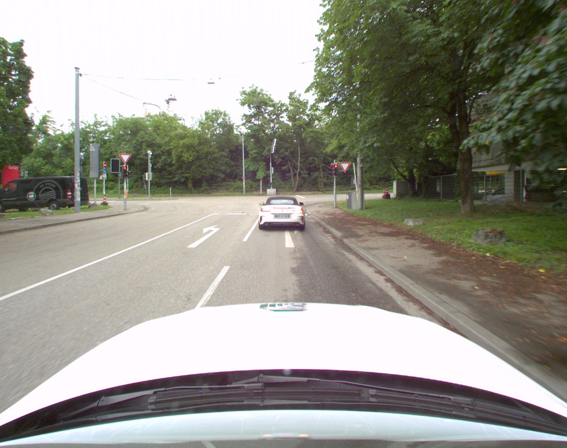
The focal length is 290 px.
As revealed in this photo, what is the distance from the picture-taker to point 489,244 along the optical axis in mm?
6370

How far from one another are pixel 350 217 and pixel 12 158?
28.3m

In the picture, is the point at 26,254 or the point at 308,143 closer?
the point at 26,254

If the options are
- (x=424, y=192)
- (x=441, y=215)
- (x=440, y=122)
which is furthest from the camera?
(x=424, y=192)

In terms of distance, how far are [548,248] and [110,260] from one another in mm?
9073

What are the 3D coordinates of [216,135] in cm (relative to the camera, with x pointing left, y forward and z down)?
(1080, 4482, -1391)

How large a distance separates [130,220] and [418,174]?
23.3 meters

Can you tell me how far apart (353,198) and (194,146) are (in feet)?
110

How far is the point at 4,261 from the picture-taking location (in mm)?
6470

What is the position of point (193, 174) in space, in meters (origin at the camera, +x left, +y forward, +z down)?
(14.01, 44.16, -7.67)

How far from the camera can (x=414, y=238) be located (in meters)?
8.20

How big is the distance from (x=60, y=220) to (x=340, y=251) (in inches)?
544

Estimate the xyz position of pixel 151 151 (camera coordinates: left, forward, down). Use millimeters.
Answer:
(20235, 43196, -11021)

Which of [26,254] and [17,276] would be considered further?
[26,254]

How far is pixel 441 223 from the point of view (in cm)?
996

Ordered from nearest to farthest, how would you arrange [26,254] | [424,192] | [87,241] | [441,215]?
1. [26,254]
2. [87,241]
3. [441,215]
4. [424,192]

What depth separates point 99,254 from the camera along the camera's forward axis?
23.4 feet

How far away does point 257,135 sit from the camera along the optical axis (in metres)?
47.0

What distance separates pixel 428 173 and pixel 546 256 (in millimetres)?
19615

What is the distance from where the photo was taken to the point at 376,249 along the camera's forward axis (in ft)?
22.9

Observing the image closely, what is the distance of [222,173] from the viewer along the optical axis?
46579 millimetres

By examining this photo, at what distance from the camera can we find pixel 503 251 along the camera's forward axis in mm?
5864

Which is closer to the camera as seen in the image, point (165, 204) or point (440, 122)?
point (440, 122)
